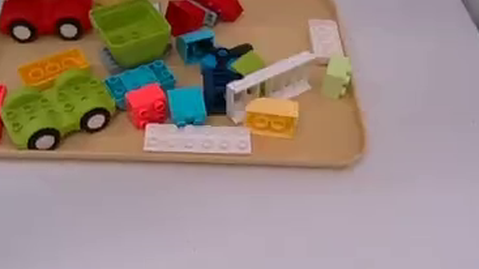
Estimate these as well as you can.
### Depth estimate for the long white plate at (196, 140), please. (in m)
0.463 meters

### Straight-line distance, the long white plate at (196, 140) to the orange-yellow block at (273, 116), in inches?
2.9 inches

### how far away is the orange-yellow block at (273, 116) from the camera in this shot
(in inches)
18.5 inches

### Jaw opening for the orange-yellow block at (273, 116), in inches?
1.9 inches

